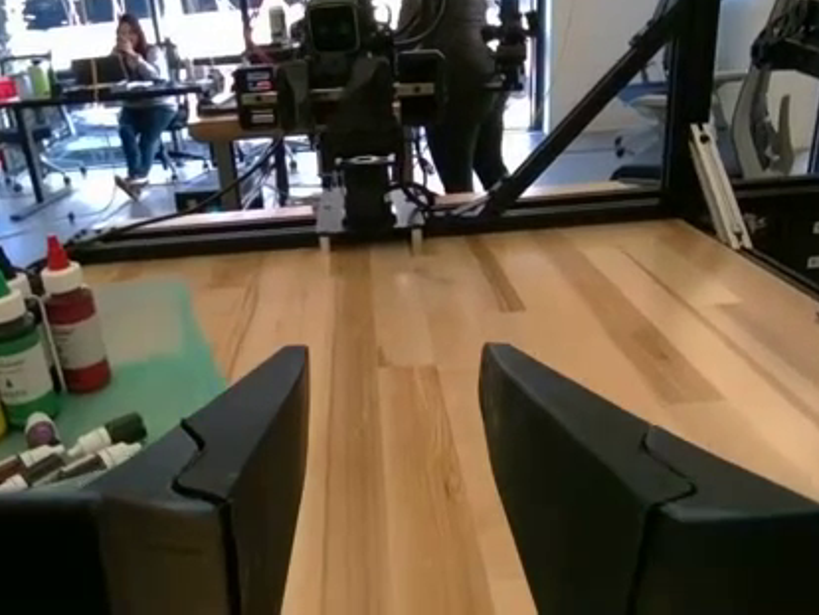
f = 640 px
[request] How far are the pincers' tips from the green tray at (167, 378) (millimetres)? Format: JSON
[reply] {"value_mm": 411}
